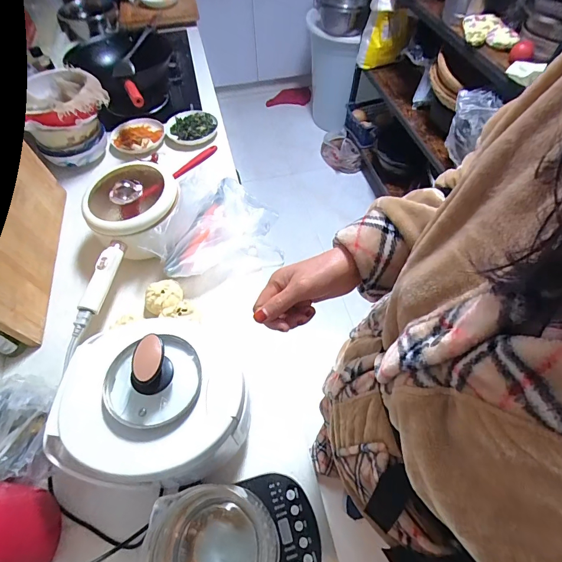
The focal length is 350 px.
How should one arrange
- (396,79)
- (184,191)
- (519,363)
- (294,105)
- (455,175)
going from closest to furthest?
(519,363)
(455,175)
(184,191)
(396,79)
(294,105)

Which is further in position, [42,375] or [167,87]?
[167,87]

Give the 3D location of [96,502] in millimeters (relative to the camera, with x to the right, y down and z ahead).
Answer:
(-313, 377, 596)

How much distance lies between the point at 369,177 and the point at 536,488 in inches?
85.06

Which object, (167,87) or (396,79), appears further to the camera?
(396,79)

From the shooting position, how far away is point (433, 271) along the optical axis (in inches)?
11.49

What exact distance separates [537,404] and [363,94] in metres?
2.208

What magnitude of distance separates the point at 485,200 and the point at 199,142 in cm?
99.7

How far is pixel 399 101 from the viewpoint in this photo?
5.577 ft

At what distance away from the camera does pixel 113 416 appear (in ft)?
1.570

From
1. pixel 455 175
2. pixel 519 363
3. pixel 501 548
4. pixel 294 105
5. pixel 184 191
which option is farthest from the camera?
pixel 294 105

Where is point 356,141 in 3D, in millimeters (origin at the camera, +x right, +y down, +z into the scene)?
(448, -828, 2089)

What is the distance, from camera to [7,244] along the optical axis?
0.742 meters

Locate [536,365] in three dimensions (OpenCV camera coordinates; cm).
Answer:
(12.6, 4.2, 17.3)

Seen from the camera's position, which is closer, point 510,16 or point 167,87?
point 167,87

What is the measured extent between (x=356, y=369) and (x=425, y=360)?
0.635ft

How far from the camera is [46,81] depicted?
103.0 cm

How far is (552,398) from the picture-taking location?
167mm

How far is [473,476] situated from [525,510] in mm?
35

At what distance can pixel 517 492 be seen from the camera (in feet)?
0.677

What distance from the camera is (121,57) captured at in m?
1.170

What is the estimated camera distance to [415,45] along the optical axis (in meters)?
1.593

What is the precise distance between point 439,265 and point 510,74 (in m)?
1.158
